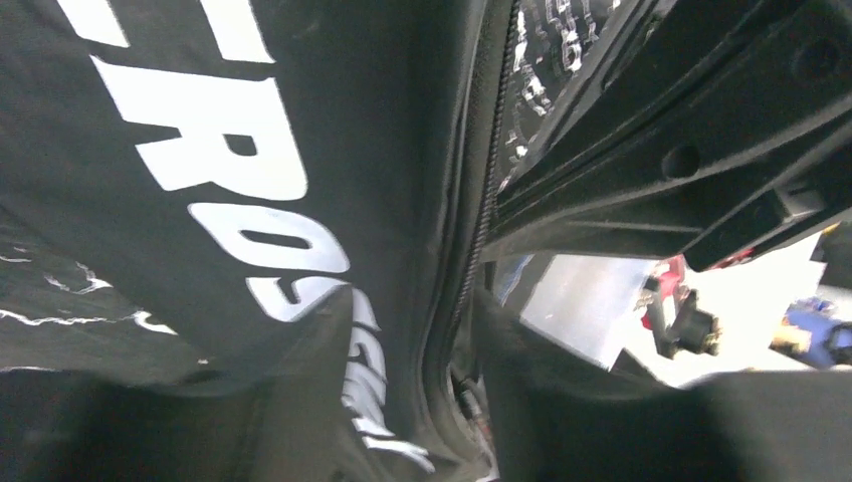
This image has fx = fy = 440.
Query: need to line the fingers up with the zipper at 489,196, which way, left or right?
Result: Right
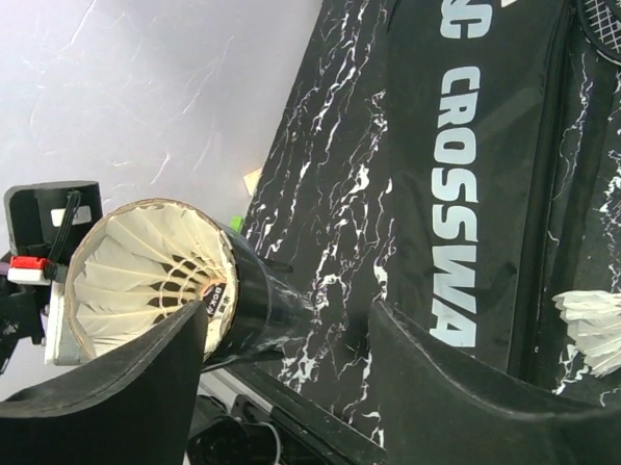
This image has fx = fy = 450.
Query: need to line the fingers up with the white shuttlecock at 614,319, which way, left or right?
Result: Right
